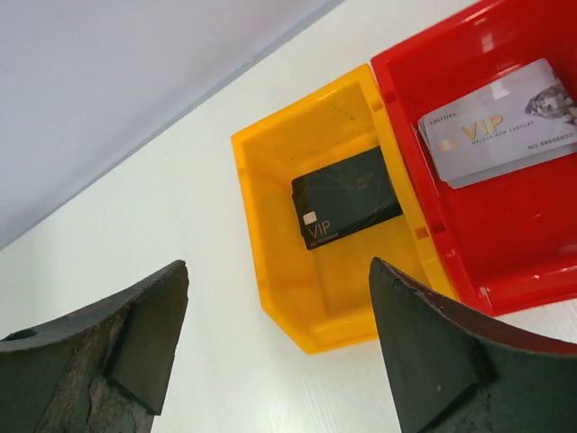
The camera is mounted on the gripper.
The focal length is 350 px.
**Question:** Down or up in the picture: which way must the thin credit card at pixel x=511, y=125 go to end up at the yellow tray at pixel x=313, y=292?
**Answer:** down

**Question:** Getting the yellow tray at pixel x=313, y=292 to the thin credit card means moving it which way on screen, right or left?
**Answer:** right

